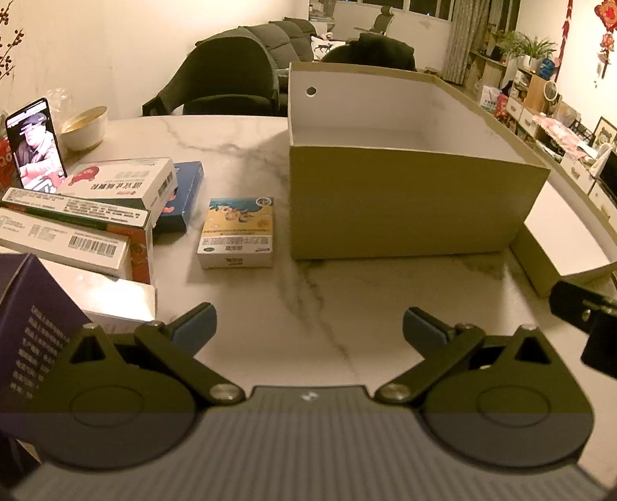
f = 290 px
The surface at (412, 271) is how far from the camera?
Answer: Around 26.2 centimetres.
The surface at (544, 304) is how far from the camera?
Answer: Around 23.2 centimetres.
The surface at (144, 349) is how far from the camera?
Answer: Around 7.9 centimetres.
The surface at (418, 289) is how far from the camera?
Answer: Around 25.0 centimetres.
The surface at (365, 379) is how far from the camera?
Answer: Around 19.5 centimetres.
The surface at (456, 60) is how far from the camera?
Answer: Around 339.6 centimetres.
